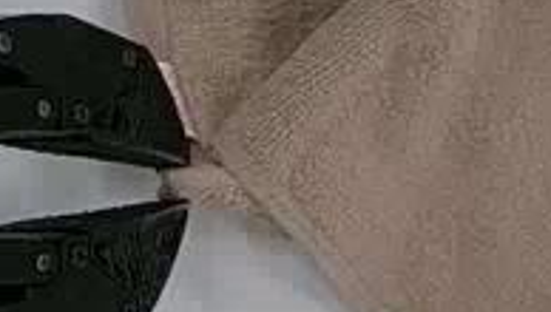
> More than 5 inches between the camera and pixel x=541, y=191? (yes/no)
yes
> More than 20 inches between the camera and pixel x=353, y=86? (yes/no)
no
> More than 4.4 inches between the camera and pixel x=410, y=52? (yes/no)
yes
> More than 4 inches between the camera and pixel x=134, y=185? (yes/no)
yes
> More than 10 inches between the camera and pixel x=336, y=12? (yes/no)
no
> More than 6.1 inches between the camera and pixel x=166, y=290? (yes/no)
yes
